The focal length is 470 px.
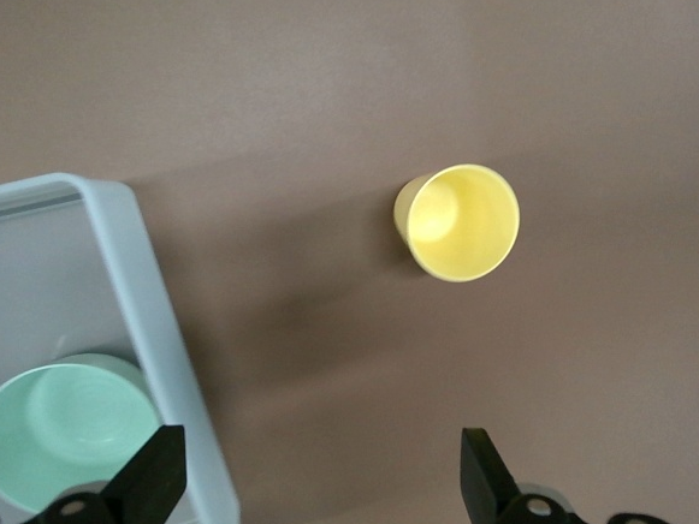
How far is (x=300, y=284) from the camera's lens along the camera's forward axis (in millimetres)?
379

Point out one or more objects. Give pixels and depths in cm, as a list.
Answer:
- bowl (57,428): 37.5 cm
- cup (460,222): 37.7 cm

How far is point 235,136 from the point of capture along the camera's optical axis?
34.6 centimetres

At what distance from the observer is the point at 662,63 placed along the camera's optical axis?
382 millimetres

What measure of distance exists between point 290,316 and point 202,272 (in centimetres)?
7.8

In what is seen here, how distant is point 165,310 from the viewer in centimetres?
34.4

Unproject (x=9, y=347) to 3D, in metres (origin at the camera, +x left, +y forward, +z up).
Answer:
(0.260, 0.356, -0.066)

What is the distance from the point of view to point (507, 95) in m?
0.369

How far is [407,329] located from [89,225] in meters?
0.262

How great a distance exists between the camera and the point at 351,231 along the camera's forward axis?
375 millimetres

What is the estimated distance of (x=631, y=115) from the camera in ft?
1.275

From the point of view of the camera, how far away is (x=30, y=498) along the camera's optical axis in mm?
349

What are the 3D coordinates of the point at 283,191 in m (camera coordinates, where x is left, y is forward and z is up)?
(0.051, 0.360, 0.054)

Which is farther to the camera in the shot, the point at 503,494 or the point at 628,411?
the point at 628,411

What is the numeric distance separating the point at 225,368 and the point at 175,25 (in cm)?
26.1

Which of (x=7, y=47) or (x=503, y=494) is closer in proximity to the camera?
(x=503, y=494)

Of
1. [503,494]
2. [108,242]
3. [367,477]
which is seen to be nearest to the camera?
[503,494]

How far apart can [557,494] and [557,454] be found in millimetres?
47
